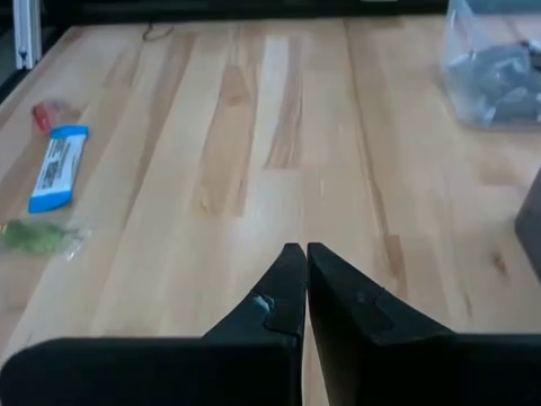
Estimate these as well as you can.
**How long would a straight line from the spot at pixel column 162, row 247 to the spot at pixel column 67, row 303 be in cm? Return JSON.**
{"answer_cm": 6.8}

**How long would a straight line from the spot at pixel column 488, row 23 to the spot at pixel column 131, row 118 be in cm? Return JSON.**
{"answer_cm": 43.9}

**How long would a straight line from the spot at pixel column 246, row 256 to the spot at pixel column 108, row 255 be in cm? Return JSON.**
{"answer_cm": 9.6}

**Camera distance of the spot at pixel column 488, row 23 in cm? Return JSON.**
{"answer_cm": 44.5}

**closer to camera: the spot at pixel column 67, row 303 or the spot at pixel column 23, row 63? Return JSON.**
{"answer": "spot at pixel column 67, row 303"}

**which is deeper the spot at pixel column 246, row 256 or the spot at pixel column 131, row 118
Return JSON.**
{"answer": "spot at pixel column 131, row 118"}

